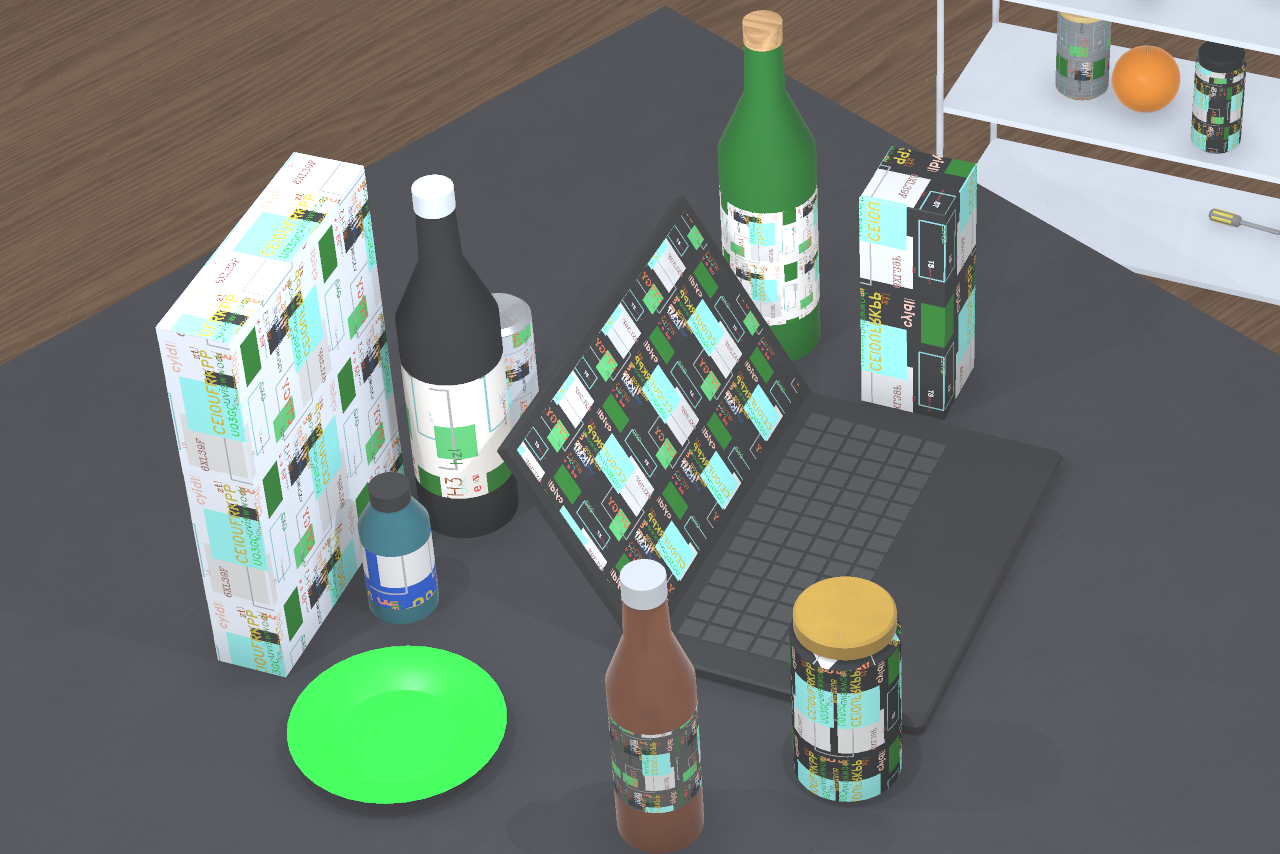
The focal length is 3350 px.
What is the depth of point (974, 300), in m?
2.61
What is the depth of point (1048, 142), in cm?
444.6
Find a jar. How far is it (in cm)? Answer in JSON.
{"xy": [846, 689], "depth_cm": 223.1}
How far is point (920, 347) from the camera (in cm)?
257.5
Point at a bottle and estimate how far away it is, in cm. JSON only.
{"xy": [397, 552], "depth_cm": 242.3}
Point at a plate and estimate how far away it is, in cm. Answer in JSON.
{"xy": [396, 724], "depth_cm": 238.4}
